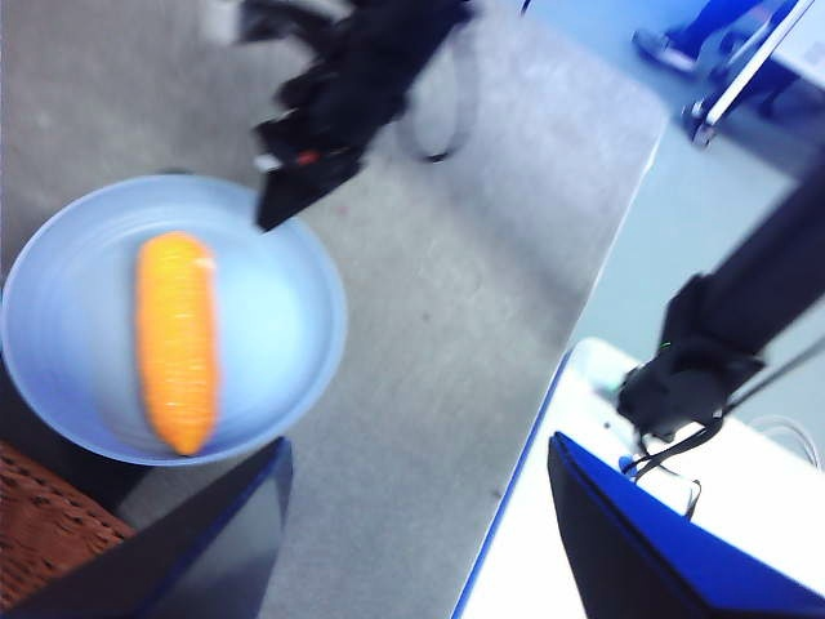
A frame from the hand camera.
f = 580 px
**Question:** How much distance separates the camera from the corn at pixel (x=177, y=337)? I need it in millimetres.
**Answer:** 402 millimetres

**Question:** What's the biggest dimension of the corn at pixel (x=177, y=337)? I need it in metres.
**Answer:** 0.166 metres

